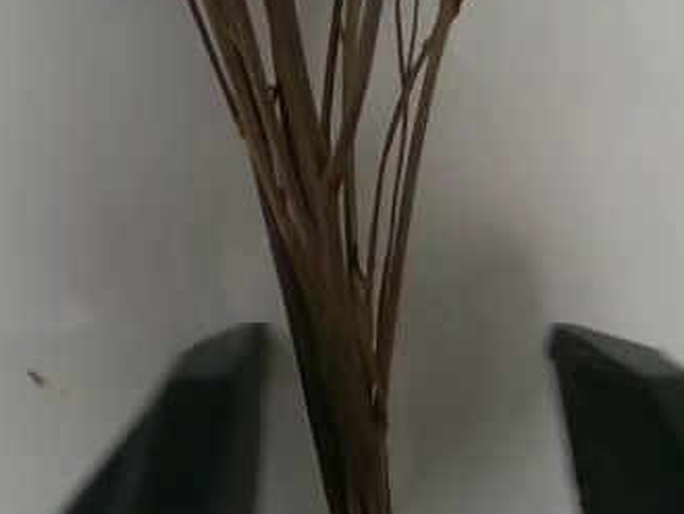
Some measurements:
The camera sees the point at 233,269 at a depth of 11.1 centimeters.
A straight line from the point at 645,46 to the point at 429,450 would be 6.6 centimeters long.
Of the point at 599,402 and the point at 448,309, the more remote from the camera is the point at 448,309.
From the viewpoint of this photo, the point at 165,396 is 8.4 centimeters away.
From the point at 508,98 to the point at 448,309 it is 3.1 centimeters.
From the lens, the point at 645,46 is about 12.1 centimeters away.
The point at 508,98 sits 11.6 centimeters from the camera.
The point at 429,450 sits 11.0 centimeters from the camera.
